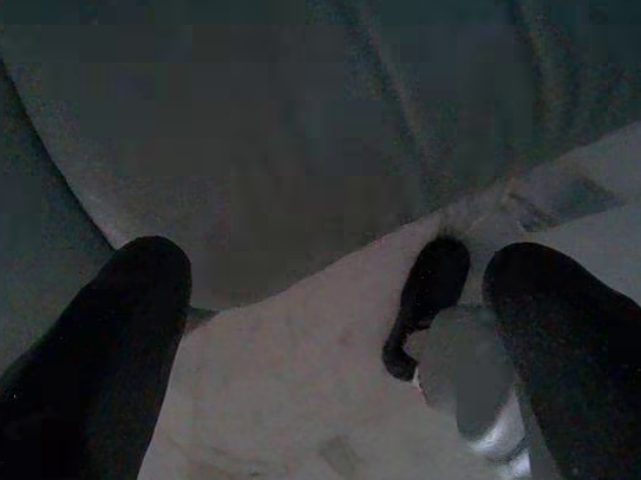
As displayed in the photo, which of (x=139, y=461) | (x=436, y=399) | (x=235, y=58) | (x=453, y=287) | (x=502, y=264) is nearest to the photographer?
(x=139, y=461)

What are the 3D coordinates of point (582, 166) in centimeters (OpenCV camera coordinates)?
(33.5, -9.4, 61.9)

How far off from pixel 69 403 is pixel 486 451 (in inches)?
11.99

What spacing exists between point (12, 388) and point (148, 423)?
0.022 meters

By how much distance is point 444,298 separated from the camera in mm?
617

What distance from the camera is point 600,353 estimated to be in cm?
6.9

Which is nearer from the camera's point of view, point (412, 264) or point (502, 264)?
point (502, 264)

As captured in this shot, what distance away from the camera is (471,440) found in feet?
1.039

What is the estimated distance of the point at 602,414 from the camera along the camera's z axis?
0.213 ft

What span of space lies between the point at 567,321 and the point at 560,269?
1.3cm

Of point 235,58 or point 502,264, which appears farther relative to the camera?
point 235,58

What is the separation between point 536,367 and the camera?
81 millimetres

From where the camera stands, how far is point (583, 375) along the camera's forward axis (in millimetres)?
70

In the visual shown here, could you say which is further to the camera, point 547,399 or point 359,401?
point 359,401

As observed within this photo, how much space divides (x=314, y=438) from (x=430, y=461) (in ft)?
0.551

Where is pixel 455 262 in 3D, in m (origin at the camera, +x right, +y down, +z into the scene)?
(0.173, 0.029, 0.624)

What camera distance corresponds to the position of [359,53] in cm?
20.9

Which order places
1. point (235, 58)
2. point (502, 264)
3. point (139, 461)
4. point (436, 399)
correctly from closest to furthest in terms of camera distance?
point (139, 461), point (502, 264), point (235, 58), point (436, 399)

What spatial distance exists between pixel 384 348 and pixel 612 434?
0.625 meters

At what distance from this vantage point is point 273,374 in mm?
686

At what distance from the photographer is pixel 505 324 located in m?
0.094

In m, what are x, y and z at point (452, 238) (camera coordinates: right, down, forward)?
(0.174, -0.002, 0.640)

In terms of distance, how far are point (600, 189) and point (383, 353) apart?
0.356 metres
